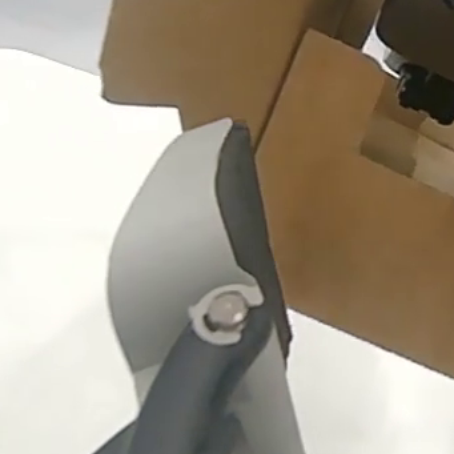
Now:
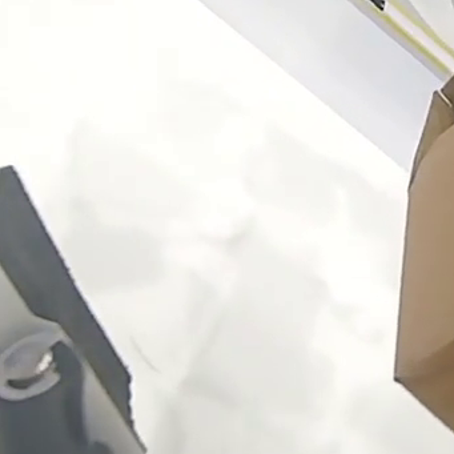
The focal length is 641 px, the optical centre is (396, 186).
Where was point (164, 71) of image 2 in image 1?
hidden
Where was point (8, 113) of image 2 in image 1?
[73, 274]
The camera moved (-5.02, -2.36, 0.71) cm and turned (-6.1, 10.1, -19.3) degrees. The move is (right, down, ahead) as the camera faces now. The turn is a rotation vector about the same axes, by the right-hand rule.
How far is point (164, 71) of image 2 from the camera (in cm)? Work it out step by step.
In image 1: hidden, so can't triangulate
Estimated depth ≈ 44.6 cm
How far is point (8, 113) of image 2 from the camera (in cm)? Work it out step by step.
In image 1: (73, 274)
Lens distortion: too large to triangulate
Estimated depth ≈ 32.3 cm
